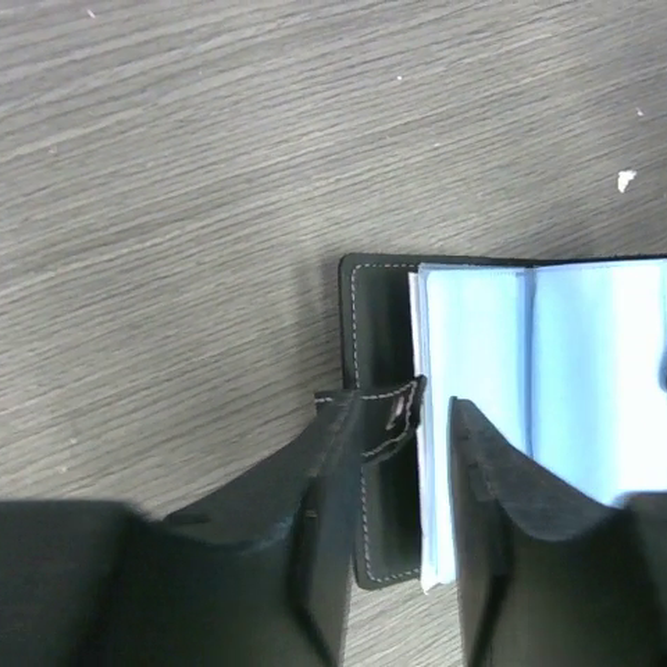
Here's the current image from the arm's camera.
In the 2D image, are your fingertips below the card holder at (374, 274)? yes
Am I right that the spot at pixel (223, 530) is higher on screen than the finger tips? no
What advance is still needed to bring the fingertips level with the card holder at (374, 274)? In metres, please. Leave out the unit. 0.063
